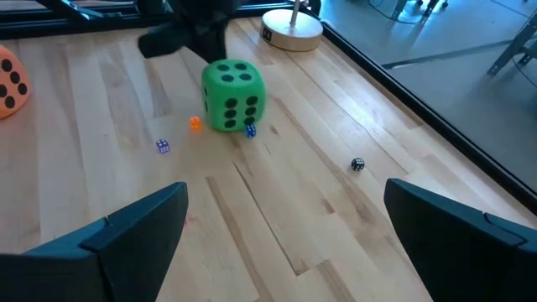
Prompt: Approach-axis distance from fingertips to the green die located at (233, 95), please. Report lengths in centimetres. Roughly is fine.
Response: Approximately 25 centimetres.

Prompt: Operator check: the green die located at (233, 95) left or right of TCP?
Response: Left.

